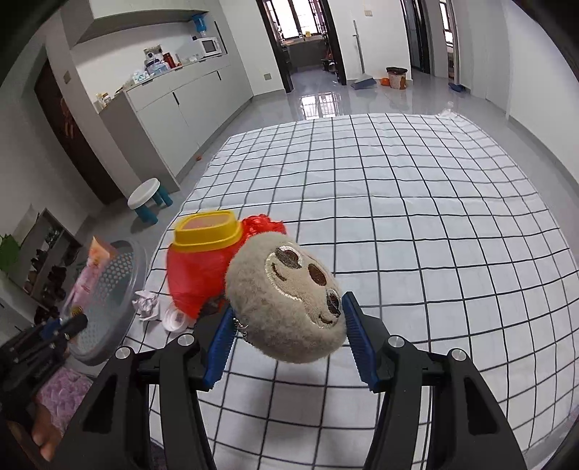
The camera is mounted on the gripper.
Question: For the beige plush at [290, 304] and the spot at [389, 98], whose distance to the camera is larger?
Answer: spot at [389, 98]

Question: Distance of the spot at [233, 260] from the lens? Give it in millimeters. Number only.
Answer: 114

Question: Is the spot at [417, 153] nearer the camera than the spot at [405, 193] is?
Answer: no

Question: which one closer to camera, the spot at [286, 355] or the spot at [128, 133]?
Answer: spot at [286, 355]

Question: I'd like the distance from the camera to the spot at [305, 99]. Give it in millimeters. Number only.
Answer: 2119

